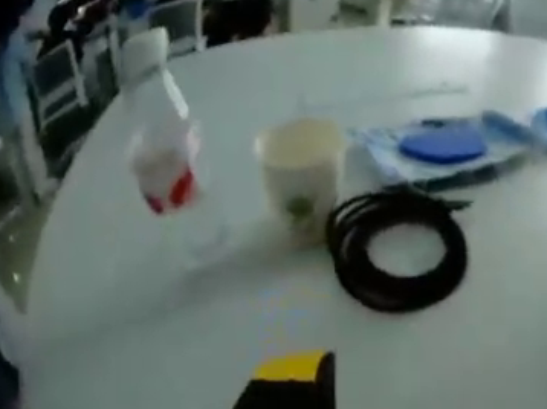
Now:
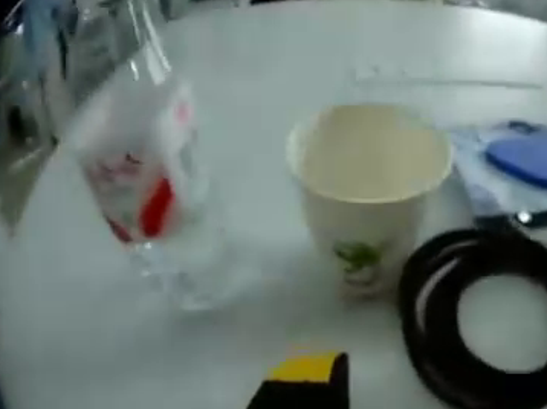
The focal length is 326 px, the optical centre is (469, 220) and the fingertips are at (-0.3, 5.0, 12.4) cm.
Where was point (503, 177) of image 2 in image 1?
[411, 161]
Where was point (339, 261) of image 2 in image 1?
[289, 216]
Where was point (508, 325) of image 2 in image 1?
[407, 252]
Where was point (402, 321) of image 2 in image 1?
[333, 257]
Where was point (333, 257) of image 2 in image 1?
[286, 213]
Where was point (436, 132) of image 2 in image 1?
[352, 134]
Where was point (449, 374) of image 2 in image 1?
[364, 283]
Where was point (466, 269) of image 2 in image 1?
[375, 219]
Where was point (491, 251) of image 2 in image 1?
[394, 206]
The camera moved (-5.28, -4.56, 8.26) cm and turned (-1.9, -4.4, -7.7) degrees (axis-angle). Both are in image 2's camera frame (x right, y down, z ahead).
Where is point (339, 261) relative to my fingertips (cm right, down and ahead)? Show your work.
Same point in image 1: (289, 216)
Lens distortion: too large to triangulate
Depth by eye ≈ 13.4 cm
Right of the camera ≈ -5.7 cm
Down from the camera ≈ 1.8 cm
From the fingertips = (right, down, depth) - fingertips = (-5.7, 1.8, 13.4) - (-0.3, 5.0, 12.4) = (-5.4, -3.2, 1.0) cm
Between the fingers? no
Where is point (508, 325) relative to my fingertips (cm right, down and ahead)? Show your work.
Same point in image 1: (407, 252)
Lens distortion: small
Without the rotation = (407, 252) rotated by (1.9, 4.4, 7.7) degrees = (430, 234)
Parallax in y = 234 - 325 = -91 px
Pixels from centre = 234 - 220 = 14 px
Depth = (focal length · move down - pixels from centre · move ahead) / parallax = (326 · (-4.56) - 14 · 8.26) / (-91) = (-1486.56 - 115.64) / (-91) = -1602.2 / (-91) = 17.6 cm
Right of the camera ≈ 2.2 cm
Down from the camera ≈ 6.0 cm
From the fingertips = (right, down, depth) - fingertips = (2.2, 6.0, 17.6) - (-0.3, 5.0, 12.4) = (2.5, 1.0, 5.2) cm
Between the fingers? no
